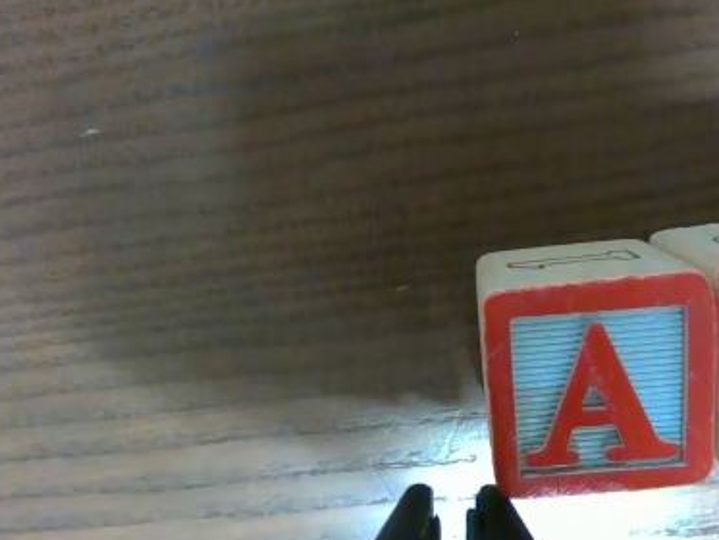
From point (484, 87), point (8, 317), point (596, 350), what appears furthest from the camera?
point (8, 317)

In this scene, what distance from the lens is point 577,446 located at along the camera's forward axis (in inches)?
3.15

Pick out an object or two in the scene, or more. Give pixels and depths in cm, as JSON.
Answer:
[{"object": "block", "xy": [600, 386], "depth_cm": 7.7}]

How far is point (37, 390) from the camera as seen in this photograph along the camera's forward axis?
0.408ft

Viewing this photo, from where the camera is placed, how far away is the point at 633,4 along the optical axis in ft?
0.316

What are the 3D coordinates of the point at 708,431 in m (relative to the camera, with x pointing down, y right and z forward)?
(0.021, 0.046, 0.076)

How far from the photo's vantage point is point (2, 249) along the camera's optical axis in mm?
120

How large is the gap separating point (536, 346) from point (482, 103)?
0.045 metres

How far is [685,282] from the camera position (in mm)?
73

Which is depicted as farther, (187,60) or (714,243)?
(187,60)

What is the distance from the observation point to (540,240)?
0.105 meters

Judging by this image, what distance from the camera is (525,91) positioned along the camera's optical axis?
0.101 metres

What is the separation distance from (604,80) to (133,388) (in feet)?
0.326

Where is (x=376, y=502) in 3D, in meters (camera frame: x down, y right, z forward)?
(0.045, 0.004, 0.119)

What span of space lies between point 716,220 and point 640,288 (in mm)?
38

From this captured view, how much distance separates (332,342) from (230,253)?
24 mm

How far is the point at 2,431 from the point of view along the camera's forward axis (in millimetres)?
127

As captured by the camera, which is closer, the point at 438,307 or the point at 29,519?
the point at 438,307
